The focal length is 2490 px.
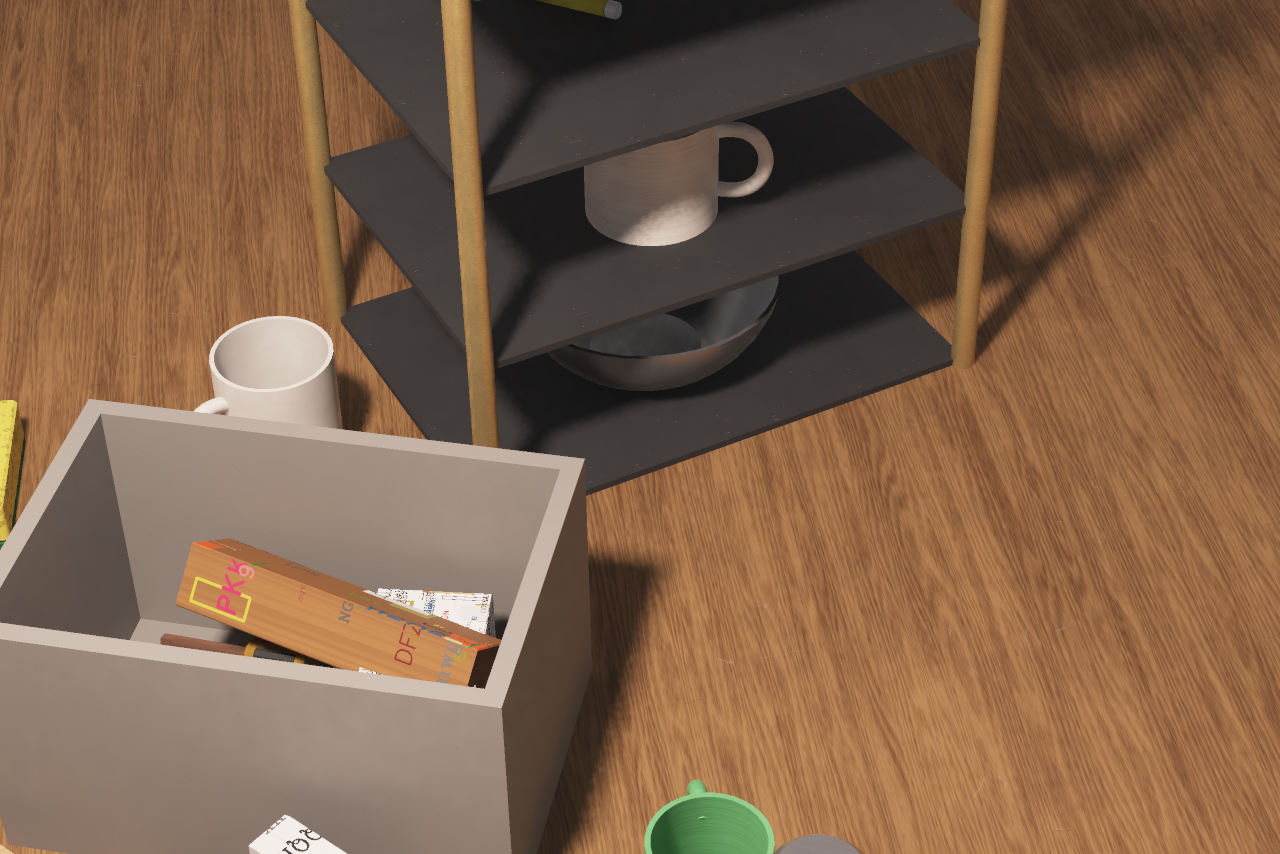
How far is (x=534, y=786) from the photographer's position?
54.71 inches

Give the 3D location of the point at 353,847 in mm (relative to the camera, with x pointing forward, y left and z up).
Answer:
(1370, 157, -231)

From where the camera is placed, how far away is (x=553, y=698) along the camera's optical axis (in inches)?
55.74

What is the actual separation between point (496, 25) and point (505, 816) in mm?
547

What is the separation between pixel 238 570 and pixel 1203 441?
0.668m

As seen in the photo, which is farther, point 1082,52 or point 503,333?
point 1082,52

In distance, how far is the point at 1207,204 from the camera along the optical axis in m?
1.909

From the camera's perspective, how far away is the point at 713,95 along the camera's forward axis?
1543mm

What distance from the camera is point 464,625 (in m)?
1.444

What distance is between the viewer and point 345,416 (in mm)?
1725

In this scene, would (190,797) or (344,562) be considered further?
(344,562)

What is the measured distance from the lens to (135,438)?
1.469 meters

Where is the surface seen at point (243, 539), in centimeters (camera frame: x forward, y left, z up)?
(150.5, 23.9, -6.8)

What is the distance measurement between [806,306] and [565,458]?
0.429 meters

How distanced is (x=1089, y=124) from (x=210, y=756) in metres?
0.976

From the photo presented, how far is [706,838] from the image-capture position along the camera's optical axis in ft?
4.392

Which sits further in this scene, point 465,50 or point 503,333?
point 503,333

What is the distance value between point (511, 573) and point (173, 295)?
0.483 metres

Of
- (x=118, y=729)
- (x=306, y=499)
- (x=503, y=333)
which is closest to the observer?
(x=118, y=729)

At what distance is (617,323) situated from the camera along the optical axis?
62.26 inches

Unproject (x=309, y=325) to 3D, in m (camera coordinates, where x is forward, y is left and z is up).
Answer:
(1.635, 0.217, 0.067)

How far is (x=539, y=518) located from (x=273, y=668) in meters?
0.211

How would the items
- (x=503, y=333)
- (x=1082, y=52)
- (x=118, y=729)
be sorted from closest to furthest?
(x=118, y=729), (x=503, y=333), (x=1082, y=52)
